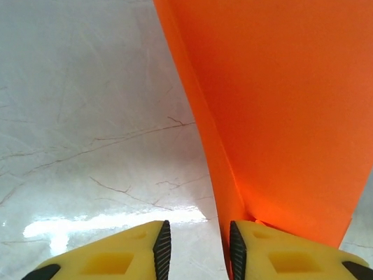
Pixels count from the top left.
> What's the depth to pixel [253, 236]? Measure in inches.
about 3.0 inches
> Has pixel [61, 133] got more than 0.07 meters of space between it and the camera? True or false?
true
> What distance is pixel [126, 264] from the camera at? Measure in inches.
about 2.8 inches
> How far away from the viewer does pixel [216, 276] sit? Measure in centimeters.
about 14.9 centimeters
